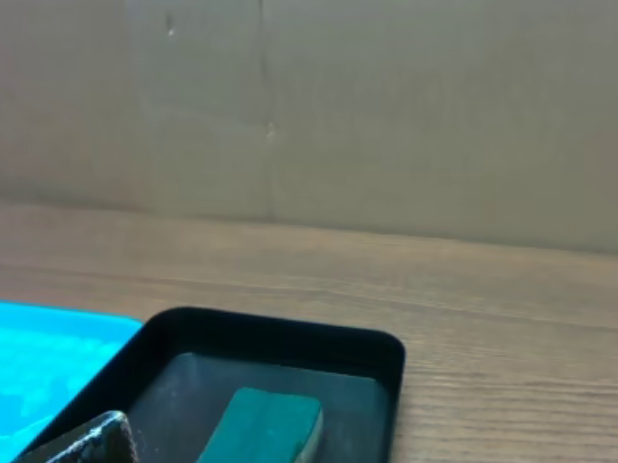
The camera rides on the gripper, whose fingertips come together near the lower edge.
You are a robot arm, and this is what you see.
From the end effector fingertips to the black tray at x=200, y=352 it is 33.1 centimetres.
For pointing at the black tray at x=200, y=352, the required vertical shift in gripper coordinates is down.
